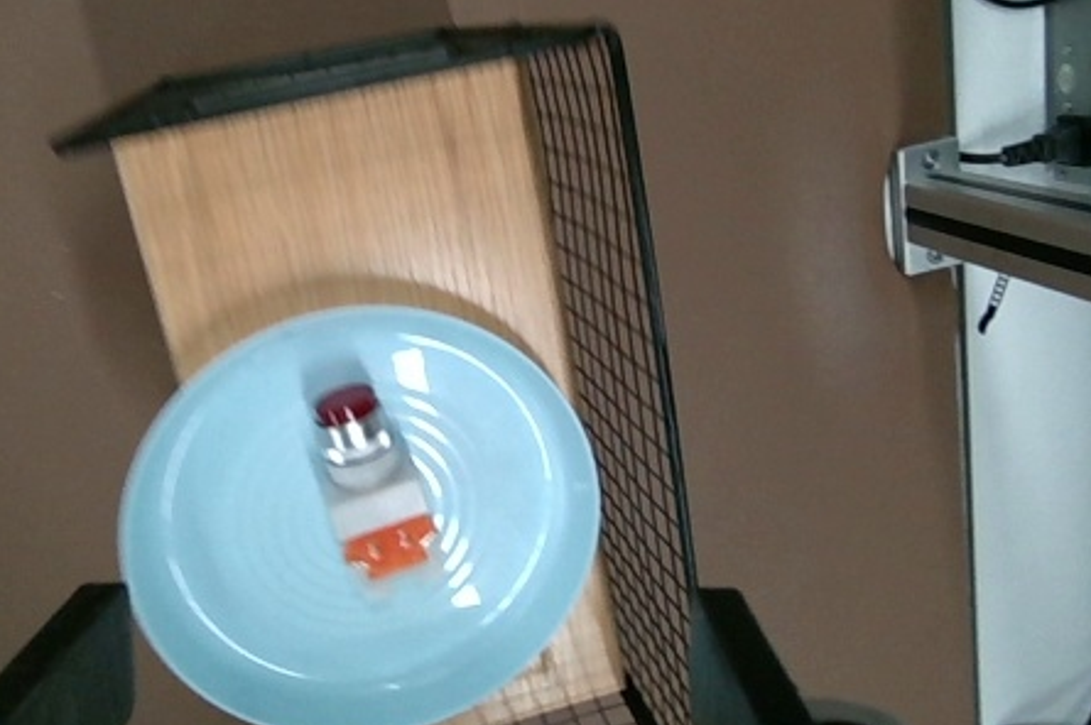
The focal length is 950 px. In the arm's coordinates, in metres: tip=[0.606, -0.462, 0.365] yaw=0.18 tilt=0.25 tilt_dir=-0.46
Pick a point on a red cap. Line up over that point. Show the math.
Red cap: pixel (346, 405)
Going straight down, the gripper lands at: (336, 331)
Error right in the image ≈ 0.002 m
Error up in the image ≈ -0.027 m
Image right, in the arm's axes = (cos(yaw), sin(yaw)) = (cos(0.18), sin(0.18)) = (0.984, 0.179)
Image up, in the arm's axes = (-sin(yaw), cos(yaw)) = (-0.179, 0.984)
Move = error right × image right + error up × image up = 0.002 × (0.984, 0.179) + (-0.027) × (-0.179, 0.984) = (0.007, -0.026) m
New position = tip + move = (0.606, -0.462) + (0.007, -0.026) = (0.613, -0.488) m
Distance to move = √(0.007² + (-0.026)²) = 0.027 m
Lined up already (within 0.02 m)? 0.027 ≥ 0.02, so no
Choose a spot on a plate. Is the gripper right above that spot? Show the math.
Plate: pixel (248, 601)
Going straight down, the gripper lands at: (336, 331)
Error right in the image ≈ -0.040 m
Error up in the image ≈ -0.111 m
Image right, in the arm's axes = (cos(yaw), sin(yaw)) = (cos(0.18), sin(0.18)) = (0.984, 0.179)
Image up, in the arm's axes = (-sin(yaw), cos(yaw)) = (-0.179, 0.984)
Move = error right × image right + error up × image up = -0.040 × (0.984, 0.179) + (-0.111) × (-0.179, 0.984) = (-0.019, -0.116) m
New position = tip + move = (0.606, -0.462) + (-0.019, -0.116) = (0.587, -0.578) m
Distance to move = √((-0.019)² + (-0.116)²) = 0.118 m
Lined up (within 0.02 m)? 0.118 ≥ 0.02, so no
